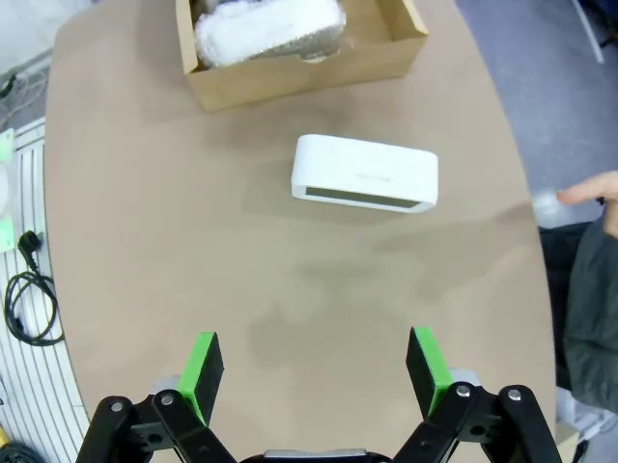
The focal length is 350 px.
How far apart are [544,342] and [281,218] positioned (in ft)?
1.19

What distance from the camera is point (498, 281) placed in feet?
1.20

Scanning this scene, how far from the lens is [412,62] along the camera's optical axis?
351 mm

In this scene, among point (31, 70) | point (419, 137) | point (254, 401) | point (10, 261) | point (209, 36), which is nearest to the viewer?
point (209, 36)

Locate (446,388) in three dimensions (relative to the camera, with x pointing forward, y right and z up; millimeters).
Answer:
(95, 42, -46)

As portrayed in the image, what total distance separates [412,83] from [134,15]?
392 millimetres

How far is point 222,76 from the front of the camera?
0.993 ft

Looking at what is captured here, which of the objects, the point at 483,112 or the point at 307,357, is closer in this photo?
the point at 307,357

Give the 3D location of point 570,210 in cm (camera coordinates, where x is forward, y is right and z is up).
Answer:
(138.0, 128.0, 13.1)

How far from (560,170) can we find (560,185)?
0.08m

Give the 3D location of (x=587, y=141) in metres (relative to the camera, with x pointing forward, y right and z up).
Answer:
(1.428, 1.520, 0.525)

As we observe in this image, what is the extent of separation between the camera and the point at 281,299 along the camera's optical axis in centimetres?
35.7

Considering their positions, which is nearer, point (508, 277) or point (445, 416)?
point (445, 416)

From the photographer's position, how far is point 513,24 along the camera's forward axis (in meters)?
1.47

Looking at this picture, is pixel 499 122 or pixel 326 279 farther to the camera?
pixel 499 122

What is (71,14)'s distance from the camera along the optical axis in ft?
3.61

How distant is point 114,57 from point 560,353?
85.2 centimetres

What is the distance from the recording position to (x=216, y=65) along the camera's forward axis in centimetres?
29.8

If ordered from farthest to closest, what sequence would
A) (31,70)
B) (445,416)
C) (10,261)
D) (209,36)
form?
(31,70) → (10,261) → (209,36) → (445,416)

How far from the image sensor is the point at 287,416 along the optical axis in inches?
13.61

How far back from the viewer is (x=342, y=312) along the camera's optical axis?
0.36m

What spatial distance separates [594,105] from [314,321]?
2182 mm

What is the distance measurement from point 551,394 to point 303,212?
0.41m
